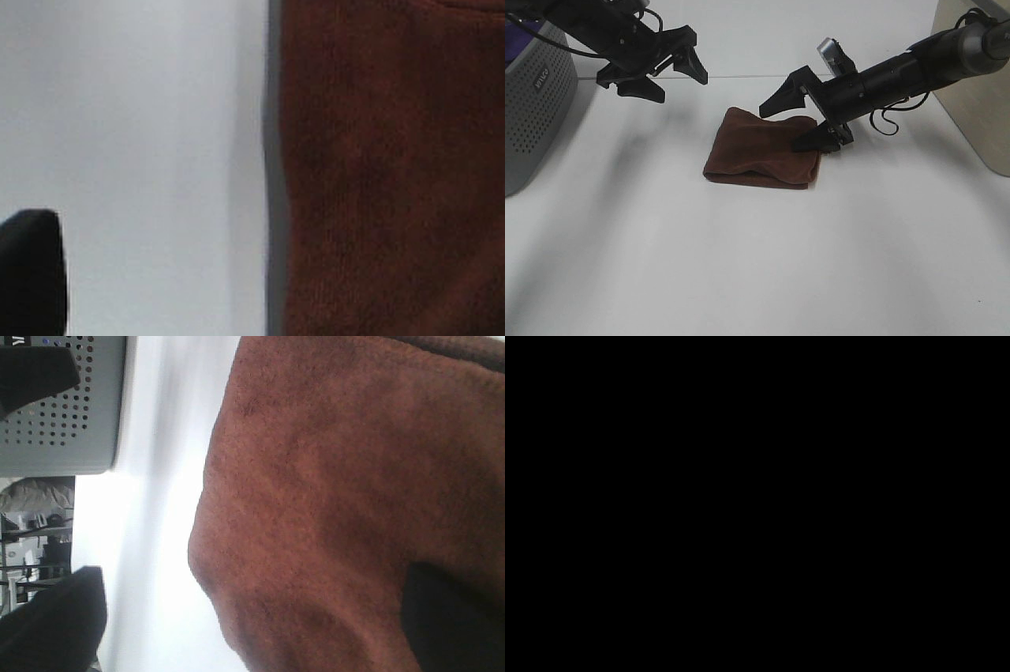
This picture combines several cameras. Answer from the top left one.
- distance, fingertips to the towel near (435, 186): 6 in.
